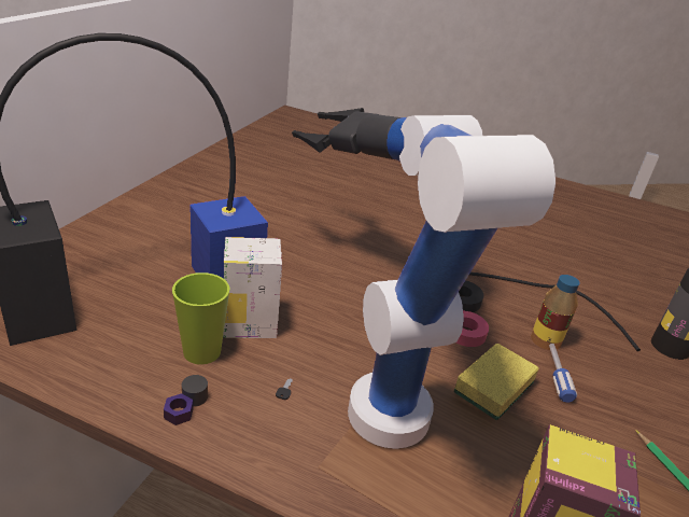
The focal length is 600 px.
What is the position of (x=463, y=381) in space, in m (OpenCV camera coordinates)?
(0.161, 0.167, 0.814)

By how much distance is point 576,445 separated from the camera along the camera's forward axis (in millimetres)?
526

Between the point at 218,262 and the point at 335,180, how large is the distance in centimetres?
50.2

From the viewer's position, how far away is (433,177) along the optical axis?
0.52 m

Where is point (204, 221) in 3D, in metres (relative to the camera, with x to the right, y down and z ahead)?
(-0.211, -0.056, 0.906)

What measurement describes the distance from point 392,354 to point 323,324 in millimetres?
251

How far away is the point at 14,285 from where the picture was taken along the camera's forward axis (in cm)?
76.6

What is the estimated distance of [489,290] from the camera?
1.06m

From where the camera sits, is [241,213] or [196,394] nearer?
[196,394]

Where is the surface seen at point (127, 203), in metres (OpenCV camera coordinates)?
(-0.419, -0.107, 1.163)

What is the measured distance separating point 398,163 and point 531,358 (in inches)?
27.49

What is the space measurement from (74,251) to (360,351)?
51.3 centimetres

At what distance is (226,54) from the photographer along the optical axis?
137.7cm

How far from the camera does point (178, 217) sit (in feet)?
3.74

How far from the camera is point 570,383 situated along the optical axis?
2.761ft

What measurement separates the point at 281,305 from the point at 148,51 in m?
0.56

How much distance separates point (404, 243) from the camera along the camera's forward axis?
1.16m

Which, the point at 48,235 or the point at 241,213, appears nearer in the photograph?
the point at 48,235

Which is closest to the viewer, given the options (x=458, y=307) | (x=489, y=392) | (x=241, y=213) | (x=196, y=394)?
(x=458, y=307)

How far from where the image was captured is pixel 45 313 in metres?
0.81

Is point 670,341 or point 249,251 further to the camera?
point 670,341

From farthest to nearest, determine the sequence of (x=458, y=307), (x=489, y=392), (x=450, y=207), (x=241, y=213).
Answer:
(x=241, y=213) > (x=489, y=392) > (x=458, y=307) > (x=450, y=207)

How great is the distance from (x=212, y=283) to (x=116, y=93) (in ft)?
1.60
